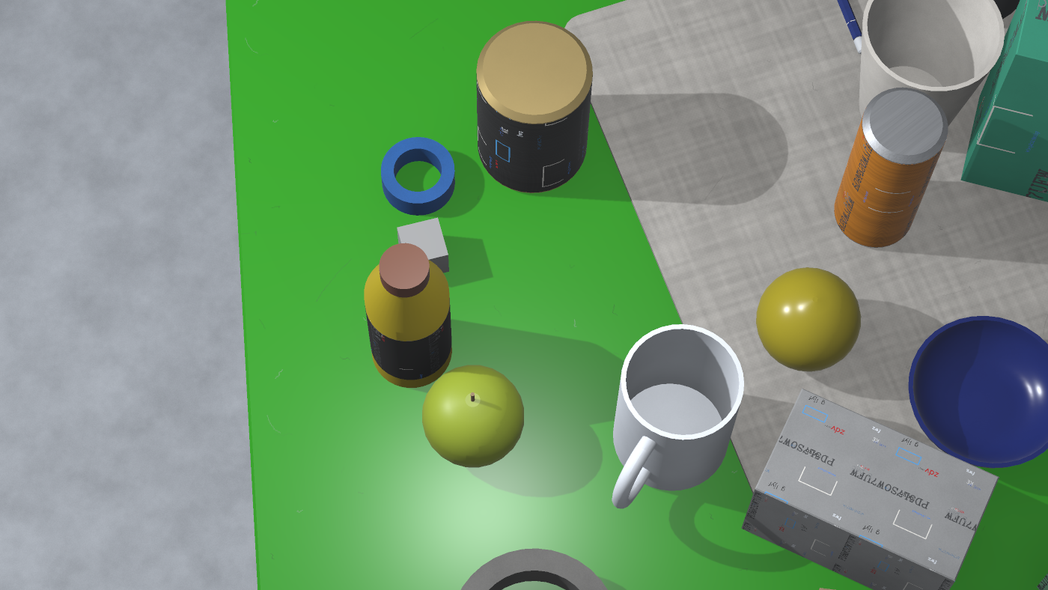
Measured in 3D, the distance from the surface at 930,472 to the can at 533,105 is 0.33 metres.
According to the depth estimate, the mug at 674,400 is 1.46 metres from the camera.
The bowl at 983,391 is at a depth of 1.46 metres.
